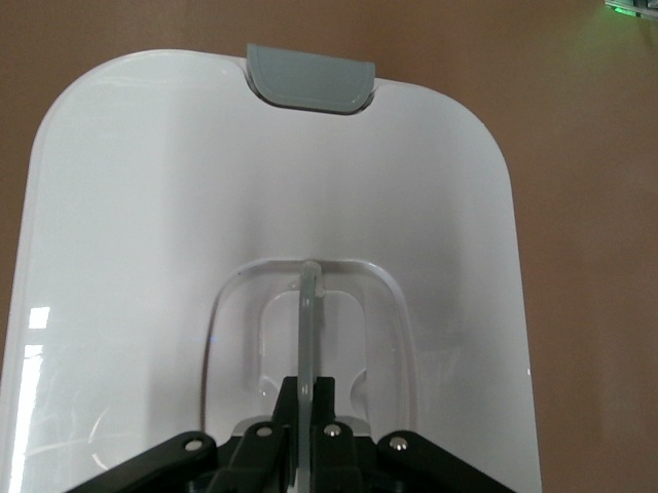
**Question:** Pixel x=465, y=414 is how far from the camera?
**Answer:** The camera is 201 mm from pixel x=465, y=414.

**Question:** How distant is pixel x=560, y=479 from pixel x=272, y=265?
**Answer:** 356 mm

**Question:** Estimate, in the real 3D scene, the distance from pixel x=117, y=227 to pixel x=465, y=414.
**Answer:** That's roughly 193 mm.

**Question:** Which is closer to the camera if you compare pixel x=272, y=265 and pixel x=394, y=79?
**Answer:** Should be pixel x=272, y=265.

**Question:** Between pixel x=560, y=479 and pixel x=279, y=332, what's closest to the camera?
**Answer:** Pixel x=279, y=332.

